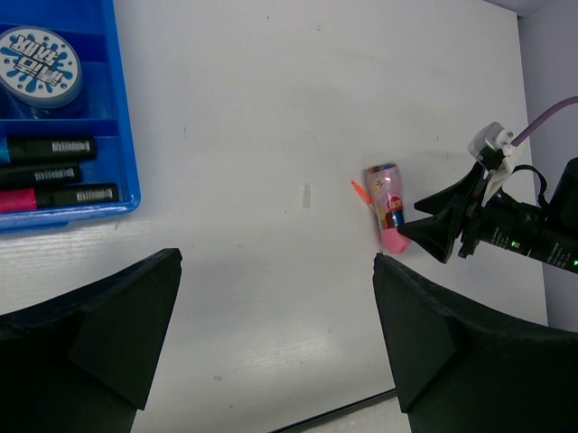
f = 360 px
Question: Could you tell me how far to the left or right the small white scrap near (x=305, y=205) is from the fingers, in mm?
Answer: The lateral offset of the small white scrap near (x=305, y=205) from the gripper fingertips is 27 millimetres right.

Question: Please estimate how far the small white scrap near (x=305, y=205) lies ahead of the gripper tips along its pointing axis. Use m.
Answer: Along the tool axis, the small white scrap near (x=305, y=205) sits beyond the tool tip by 0.246 metres.

